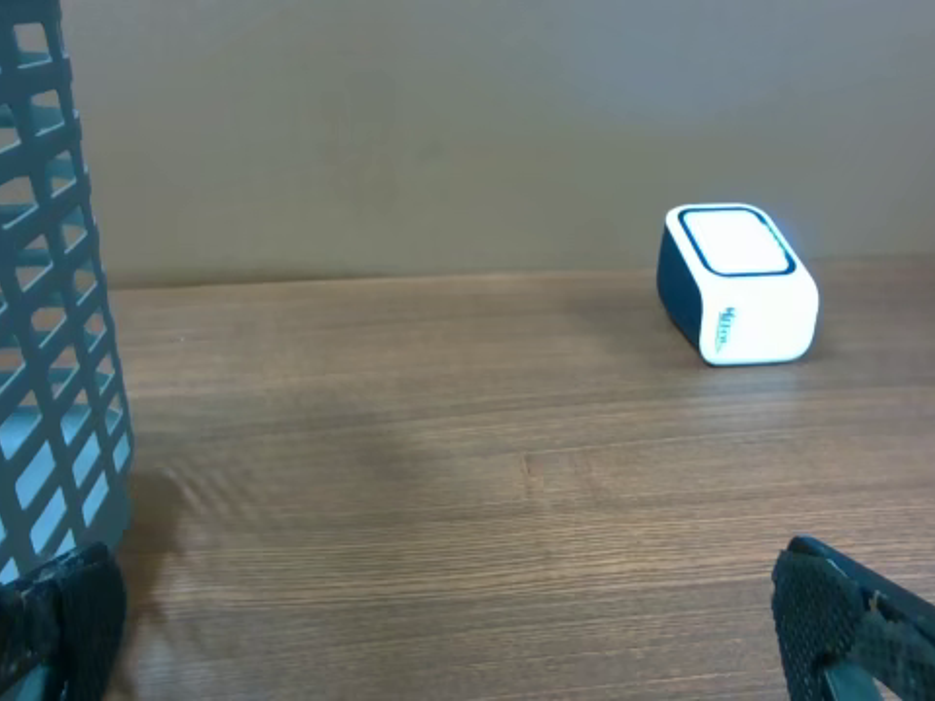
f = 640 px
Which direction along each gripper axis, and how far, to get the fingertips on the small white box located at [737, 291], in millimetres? 201mm to the right, 87mm down and 353mm forward.
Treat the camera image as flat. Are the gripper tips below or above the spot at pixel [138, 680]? Above.
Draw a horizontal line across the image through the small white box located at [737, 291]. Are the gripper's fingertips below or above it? Below.
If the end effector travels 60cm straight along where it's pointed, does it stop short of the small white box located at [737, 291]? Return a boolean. False
